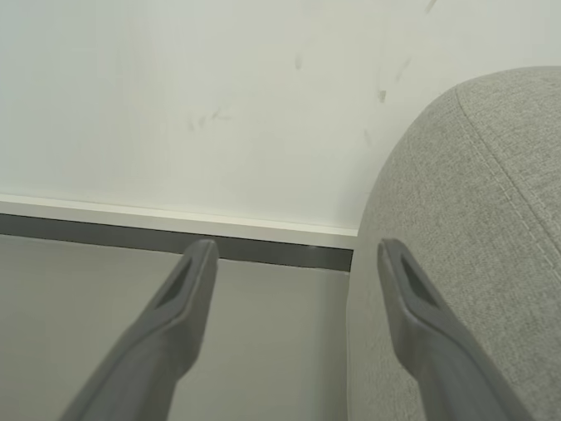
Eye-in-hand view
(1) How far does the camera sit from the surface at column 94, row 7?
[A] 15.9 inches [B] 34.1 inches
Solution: [A]
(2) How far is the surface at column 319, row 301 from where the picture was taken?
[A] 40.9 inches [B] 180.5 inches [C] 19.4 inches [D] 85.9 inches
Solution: [C]
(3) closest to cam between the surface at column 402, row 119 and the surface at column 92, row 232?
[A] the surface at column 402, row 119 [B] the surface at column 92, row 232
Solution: [A]
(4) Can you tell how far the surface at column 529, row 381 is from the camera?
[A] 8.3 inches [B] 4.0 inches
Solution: [B]
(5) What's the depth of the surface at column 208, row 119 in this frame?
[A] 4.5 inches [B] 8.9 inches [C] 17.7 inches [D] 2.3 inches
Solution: [C]
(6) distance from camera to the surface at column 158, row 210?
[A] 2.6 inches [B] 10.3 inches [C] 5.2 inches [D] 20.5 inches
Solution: [D]
